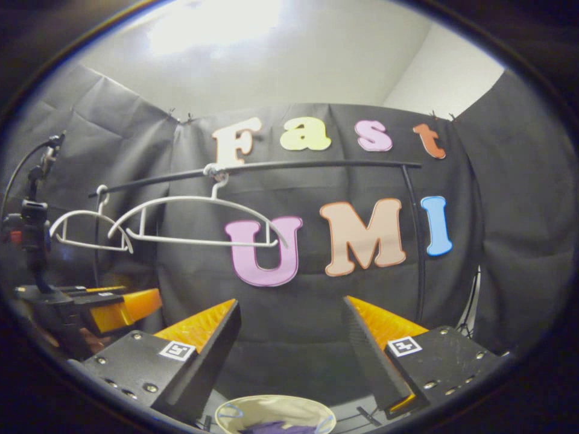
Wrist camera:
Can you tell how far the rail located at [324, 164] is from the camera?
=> ~43 cm
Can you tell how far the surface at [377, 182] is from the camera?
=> ~77 cm
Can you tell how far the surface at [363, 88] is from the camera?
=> ~116 cm
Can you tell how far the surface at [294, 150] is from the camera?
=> ~86 cm
